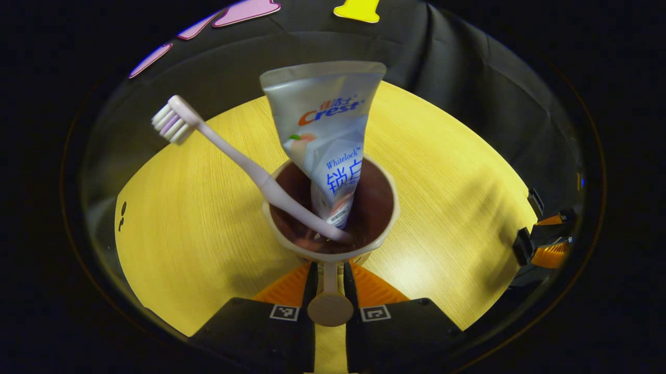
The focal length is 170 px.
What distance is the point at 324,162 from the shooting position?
7.9 cm

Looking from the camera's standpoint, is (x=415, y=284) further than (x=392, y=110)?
No

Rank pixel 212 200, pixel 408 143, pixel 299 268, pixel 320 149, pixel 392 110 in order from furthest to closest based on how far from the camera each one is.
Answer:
pixel 392 110 > pixel 408 143 > pixel 212 200 > pixel 299 268 > pixel 320 149

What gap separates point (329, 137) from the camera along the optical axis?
72 millimetres

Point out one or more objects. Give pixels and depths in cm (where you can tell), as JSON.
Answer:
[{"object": "beige cup", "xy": [333, 249], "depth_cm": 15.5}, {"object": "silver toothpaste tube", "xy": [325, 124], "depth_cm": 6.6}, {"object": "pale toothbrush", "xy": [229, 150]}, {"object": "wooden desktop", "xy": [197, 218], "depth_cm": 18.8}]

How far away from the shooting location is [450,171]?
9.01 inches

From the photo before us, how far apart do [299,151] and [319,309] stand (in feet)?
0.293

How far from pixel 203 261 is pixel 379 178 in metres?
0.241

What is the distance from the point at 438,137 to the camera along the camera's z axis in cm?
27.6

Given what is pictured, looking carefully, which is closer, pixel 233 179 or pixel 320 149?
pixel 320 149

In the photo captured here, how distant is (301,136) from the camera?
66 mm

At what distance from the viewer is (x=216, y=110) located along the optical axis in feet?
1.053

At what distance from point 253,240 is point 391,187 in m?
0.170

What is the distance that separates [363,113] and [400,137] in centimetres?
24.2

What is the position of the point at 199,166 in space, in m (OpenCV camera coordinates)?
(-0.254, -0.054, 0.242)

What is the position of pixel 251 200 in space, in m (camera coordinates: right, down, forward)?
(-0.110, 0.015, 0.210)

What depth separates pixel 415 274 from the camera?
152 millimetres

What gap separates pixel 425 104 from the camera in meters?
0.360
